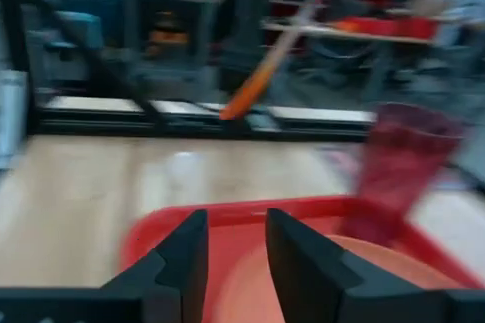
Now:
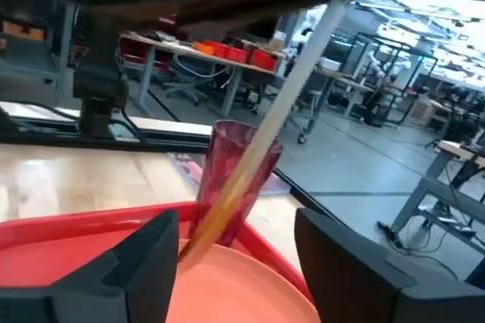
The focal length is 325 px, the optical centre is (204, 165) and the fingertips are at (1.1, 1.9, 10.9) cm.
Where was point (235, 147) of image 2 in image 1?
[406, 135]
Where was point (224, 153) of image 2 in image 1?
[391, 142]
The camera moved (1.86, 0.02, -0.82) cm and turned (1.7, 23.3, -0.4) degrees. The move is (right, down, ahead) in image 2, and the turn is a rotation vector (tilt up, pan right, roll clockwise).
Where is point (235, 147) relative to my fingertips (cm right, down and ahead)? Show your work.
Match in image 1: (406, 135)
Lens distortion: small, but the shift is too small to rely on once the turn is undone
Depth ~ 35.6 cm
Right of the camera = (x - centre x) * depth / focal length = (235 - 204) * 35.6 / 325 = 3.4 cm
Down from the camera = (y - centre y) * depth / focal length = (147 - 165) * 35.6 / 325 = -2.0 cm
Offset = (right, down, depth) - fingertips = (3.4, -2.0, 35.6) - (1.1, 1.9, 10.9) = (2.3, -3.9, 24.7) cm
Between the fingers? no
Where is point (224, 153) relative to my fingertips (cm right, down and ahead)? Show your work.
Match in image 1: (391, 142)
Lens distortion: small, but the shift is too small to rely on once the turn is undone
Depth ~ 36.4 cm
Right of the camera = (x - centre x) * depth / focal length = (224 - 204) * 36.4 / 325 = 2.2 cm
Down from the camera = (y - centre y) * depth / focal length = (153 - 165) * 36.4 / 325 = -1.3 cm
Offset = (right, down, depth) - fingertips = (2.2, -1.3, 36.4) - (1.1, 1.9, 10.9) = (1.1, -3.2, 25.5) cm
Between the fingers? no
